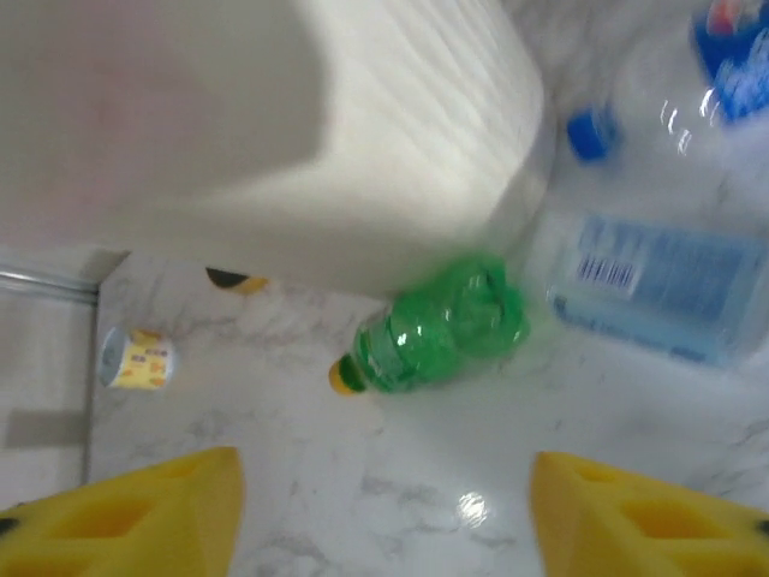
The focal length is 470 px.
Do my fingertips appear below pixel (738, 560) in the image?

No.

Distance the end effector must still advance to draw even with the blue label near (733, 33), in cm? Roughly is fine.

Something like 17 cm.

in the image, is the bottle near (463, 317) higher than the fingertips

Yes.

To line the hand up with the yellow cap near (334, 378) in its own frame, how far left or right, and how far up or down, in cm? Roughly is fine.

The in-plane displacement from the gripper axis to the yellow cap near (334, 378) amounts to 4 cm left and 14 cm down.

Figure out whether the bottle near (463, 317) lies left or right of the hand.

right

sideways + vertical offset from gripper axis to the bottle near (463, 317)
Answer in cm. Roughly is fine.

In the gripper's frame, pointing the fingers straight at the bottle near (463, 317) calls for a shift of 4 cm right and 5 cm down.

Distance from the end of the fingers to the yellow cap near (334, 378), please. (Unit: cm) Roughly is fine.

27 cm, roughly.

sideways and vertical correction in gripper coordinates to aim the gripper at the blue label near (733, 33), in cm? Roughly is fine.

It's 15 cm right and 9 cm up in the gripper's frame.

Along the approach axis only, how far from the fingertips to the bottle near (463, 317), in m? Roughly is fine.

0.17 m forward.

